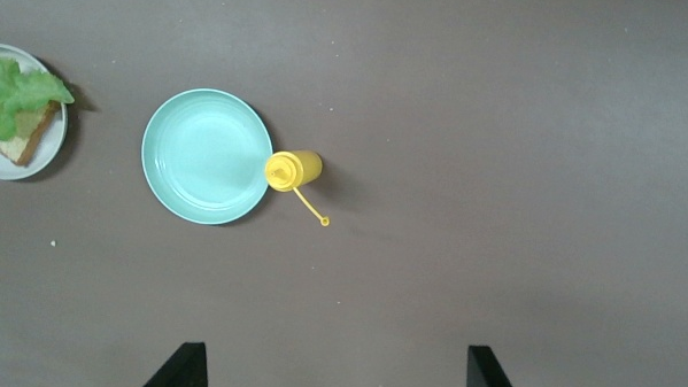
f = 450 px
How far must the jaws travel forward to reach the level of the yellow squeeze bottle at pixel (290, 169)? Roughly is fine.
Approx. 36 cm.

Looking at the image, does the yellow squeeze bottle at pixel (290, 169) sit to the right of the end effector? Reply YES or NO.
NO

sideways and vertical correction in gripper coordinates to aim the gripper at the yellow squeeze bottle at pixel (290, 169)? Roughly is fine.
Left 8 cm and up 5 cm.

